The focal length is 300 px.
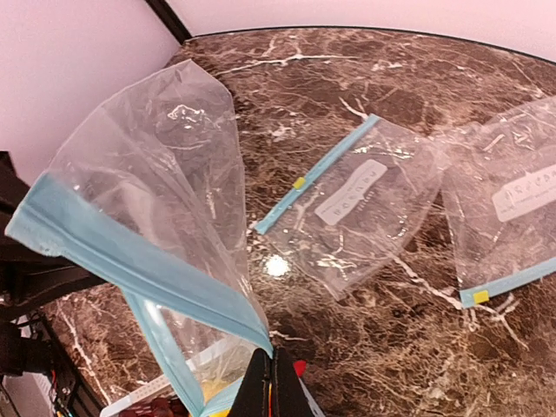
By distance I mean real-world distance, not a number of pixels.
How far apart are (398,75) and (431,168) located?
16.8 cm

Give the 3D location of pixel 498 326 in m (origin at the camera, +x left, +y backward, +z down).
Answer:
(-0.208, -0.202, 0.107)

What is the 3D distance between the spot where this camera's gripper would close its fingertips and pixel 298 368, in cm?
10.2

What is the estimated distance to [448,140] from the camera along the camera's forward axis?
276mm

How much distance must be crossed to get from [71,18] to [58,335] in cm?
62.4

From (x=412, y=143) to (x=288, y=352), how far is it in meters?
0.25

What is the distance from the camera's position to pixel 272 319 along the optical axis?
29.3cm

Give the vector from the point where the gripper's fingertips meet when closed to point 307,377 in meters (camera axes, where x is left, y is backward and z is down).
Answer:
(-0.035, -0.161, 0.110)

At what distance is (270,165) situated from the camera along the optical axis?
37.2 cm

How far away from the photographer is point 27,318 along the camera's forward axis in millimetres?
455

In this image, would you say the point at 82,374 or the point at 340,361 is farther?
the point at 82,374

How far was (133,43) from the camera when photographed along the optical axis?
576 millimetres

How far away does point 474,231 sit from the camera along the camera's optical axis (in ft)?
0.80

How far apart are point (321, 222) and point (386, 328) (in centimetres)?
12.6

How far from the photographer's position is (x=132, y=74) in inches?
23.77

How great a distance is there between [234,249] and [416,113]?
276 mm

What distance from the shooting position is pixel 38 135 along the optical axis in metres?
0.46

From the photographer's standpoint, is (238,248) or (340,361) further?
(238,248)

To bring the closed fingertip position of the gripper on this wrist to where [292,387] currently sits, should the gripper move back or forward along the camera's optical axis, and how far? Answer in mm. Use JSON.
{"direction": "back", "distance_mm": 25}

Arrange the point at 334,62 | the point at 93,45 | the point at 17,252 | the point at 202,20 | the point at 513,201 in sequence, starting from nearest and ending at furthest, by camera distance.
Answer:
1. the point at 17,252
2. the point at 513,201
3. the point at 334,62
4. the point at 93,45
5. the point at 202,20

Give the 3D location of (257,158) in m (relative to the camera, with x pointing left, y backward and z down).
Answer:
(0.016, -0.385, -0.066)

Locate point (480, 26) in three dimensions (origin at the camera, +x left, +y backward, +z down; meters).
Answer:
(-0.320, -0.313, -0.277)

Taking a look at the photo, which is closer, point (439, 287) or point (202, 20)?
point (439, 287)

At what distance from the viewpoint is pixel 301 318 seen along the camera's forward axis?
281 millimetres

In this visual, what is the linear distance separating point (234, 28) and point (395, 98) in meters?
0.43

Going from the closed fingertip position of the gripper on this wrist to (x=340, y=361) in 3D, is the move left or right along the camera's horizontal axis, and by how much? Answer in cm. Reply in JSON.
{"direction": "right", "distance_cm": 6.6}

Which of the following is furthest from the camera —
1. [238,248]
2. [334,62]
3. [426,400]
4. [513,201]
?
[334,62]
